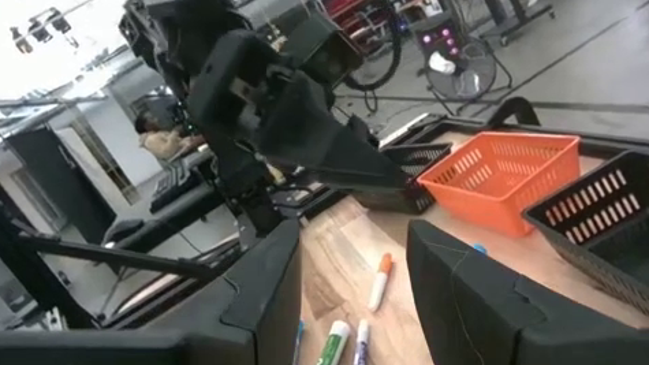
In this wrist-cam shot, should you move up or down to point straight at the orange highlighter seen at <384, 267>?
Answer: down
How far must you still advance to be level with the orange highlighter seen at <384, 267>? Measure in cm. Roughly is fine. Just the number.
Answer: 33
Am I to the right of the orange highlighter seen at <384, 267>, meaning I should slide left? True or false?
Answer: false
